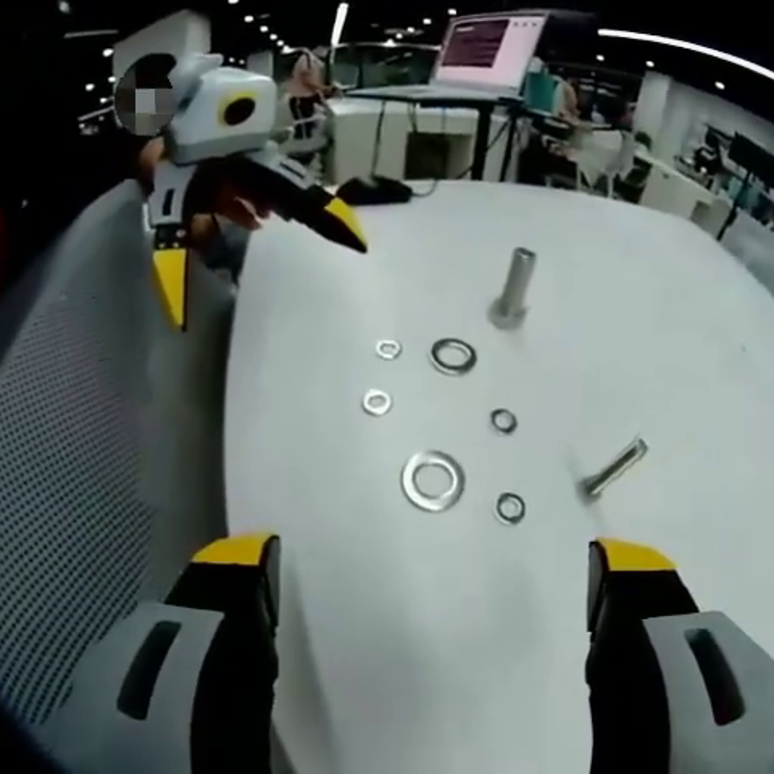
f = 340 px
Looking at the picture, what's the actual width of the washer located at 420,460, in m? Looks like 0.035 m.
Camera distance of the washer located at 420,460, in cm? It's 19.9 cm away.
